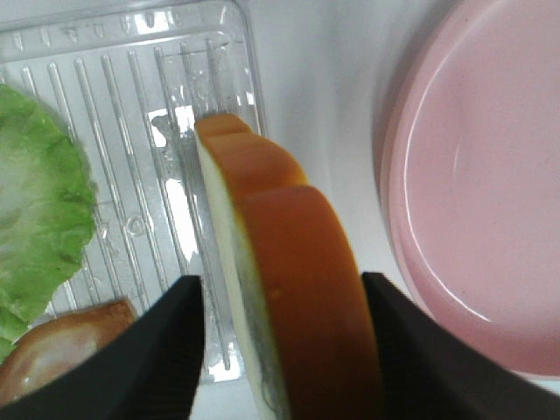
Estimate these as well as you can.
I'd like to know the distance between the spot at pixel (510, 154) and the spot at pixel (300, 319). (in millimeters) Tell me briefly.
Roughly 177 mm.
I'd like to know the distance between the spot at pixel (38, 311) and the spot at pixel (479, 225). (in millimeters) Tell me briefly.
Roughly 215 mm.
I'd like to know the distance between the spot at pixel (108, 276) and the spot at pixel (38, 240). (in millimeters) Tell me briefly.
Roughly 34 mm.
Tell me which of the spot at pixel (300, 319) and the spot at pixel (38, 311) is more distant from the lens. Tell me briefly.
the spot at pixel (38, 311)
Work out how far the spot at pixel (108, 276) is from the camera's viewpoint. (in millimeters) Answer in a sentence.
The depth is 209 mm.
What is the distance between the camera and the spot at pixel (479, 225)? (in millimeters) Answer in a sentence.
The spot at pixel (479, 225) sits about 217 mm away.
